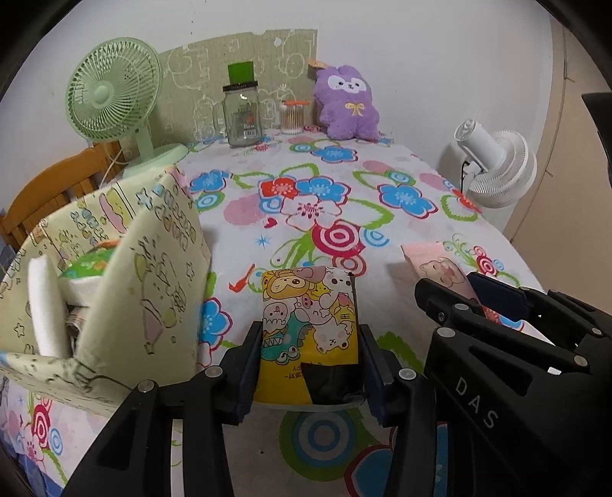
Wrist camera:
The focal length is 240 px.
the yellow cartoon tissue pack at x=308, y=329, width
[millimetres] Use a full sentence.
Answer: To grasp the yellow cartoon tissue pack at x=308, y=329, the gripper must open about 43 millimetres.
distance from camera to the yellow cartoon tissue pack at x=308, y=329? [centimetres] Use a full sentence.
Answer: The yellow cartoon tissue pack at x=308, y=329 appears at a camera distance of 10.3 centimetres.
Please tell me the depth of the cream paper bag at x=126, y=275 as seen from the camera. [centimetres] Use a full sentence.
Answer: From the viewpoint of this photo, the cream paper bag at x=126, y=275 is 7.7 centimetres away.
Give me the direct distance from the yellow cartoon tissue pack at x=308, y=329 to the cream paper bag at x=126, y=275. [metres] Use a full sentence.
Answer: distance from the yellow cartoon tissue pack at x=308, y=329 to the cream paper bag at x=126, y=275 is roughly 0.084 metres
